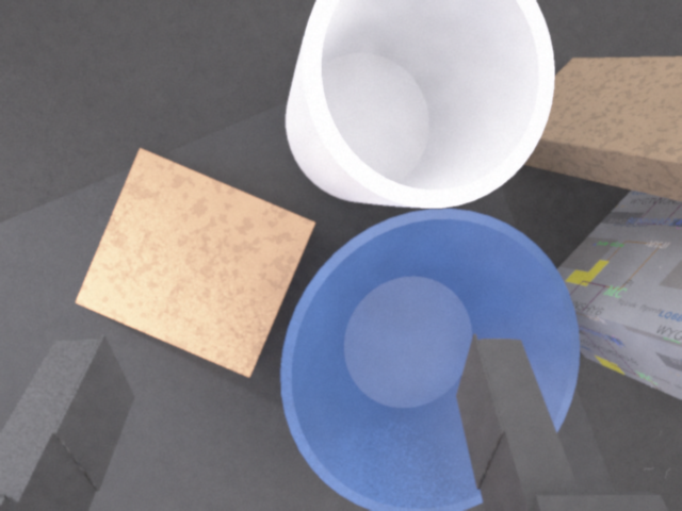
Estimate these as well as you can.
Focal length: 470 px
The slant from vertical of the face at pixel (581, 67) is 21 degrees.
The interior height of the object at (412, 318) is 3.4 cm.
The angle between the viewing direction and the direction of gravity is 13 degrees.
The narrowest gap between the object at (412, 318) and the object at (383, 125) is 0.3 cm.
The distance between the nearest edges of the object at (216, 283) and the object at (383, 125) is 1.4 cm.
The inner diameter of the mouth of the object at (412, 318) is 11.3 cm.
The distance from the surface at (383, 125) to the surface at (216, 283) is 9.8 cm.
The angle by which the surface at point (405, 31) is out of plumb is 2 degrees.
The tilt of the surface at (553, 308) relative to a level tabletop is 54 degrees.
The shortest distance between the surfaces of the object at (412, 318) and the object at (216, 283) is 1.6 cm.
